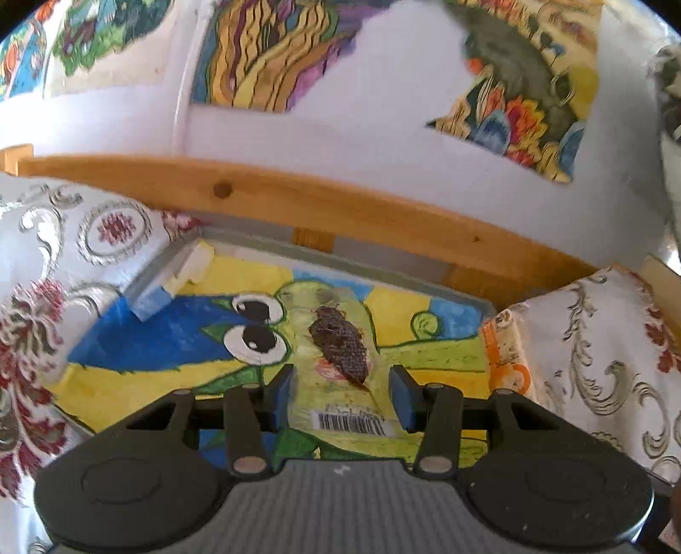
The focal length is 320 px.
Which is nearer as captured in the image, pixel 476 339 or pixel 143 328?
pixel 143 328

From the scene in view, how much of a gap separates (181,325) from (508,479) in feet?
0.870

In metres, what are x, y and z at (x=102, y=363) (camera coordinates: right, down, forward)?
(-0.172, 0.059, 0.173)

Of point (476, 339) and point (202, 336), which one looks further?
point (476, 339)

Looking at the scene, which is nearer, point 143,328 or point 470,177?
point 143,328

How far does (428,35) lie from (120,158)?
38.7 centimetres

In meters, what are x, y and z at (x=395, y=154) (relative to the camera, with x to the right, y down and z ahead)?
(0.066, -0.148, 0.358)

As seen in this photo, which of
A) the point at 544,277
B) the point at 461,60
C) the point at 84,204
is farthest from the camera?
the point at 544,277

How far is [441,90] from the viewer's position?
32.0 cm

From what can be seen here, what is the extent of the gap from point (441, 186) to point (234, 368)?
1.033ft

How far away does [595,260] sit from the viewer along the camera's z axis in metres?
0.413

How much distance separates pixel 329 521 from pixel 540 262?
396 millimetres

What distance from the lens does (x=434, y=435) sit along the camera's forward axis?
0.069 metres

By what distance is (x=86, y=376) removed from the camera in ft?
0.511

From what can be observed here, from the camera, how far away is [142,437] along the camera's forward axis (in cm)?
5.9

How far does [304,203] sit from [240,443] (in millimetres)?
277

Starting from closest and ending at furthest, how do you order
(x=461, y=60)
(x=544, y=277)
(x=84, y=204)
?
(x=84, y=204)
(x=461, y=60)
(x=544, y=277)

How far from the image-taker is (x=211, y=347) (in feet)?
0.790

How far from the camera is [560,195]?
37.1 centimetres

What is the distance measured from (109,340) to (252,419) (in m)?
0.187

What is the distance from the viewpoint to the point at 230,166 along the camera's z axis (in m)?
0.301

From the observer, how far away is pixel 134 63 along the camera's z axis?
28.0 cm

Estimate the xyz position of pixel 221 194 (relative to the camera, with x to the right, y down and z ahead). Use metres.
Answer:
(-0.124, -0.088, 0.308)
